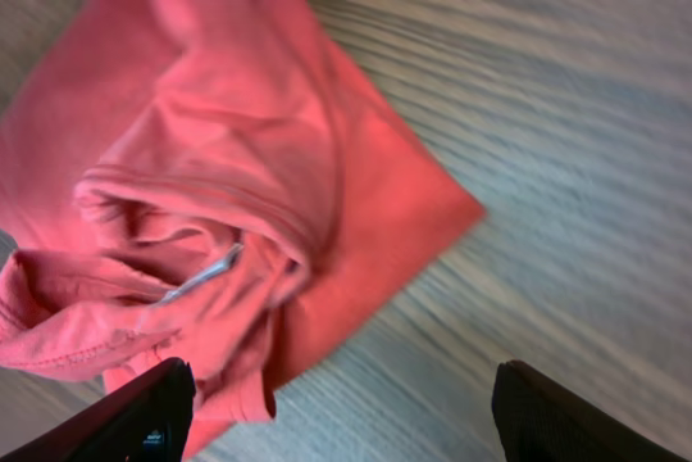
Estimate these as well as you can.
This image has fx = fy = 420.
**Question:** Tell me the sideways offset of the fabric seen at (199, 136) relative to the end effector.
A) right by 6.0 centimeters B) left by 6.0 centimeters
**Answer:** B

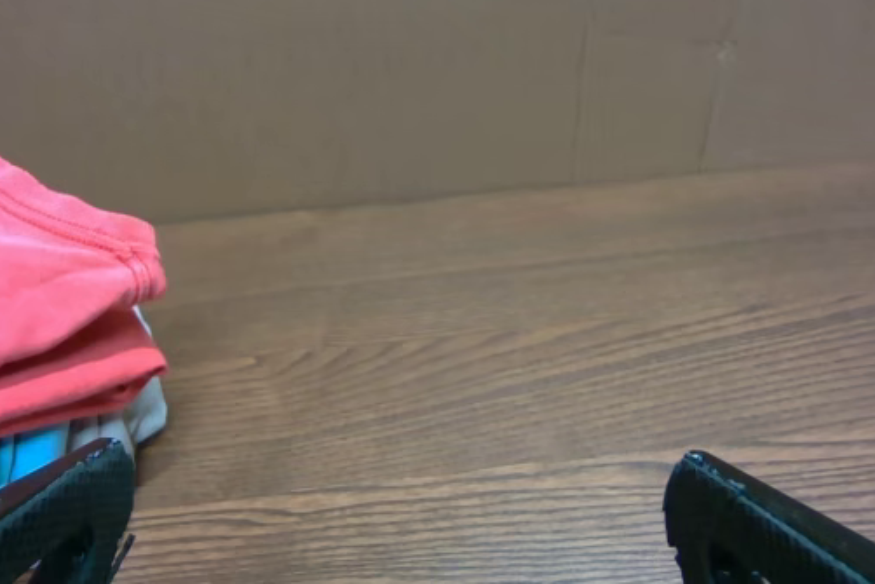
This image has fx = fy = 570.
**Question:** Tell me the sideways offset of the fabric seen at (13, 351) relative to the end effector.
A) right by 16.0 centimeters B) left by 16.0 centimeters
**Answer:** B

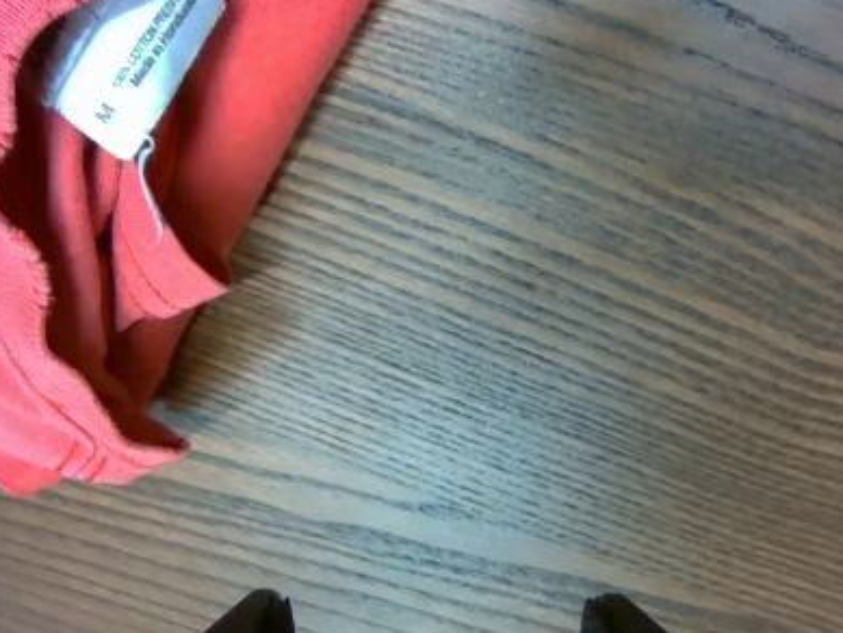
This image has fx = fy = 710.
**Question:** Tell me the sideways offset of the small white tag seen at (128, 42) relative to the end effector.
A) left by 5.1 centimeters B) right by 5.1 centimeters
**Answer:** A

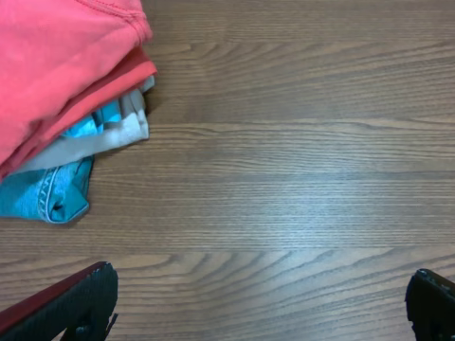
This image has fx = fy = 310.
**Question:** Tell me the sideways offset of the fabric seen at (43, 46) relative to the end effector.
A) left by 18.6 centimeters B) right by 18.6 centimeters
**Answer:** A

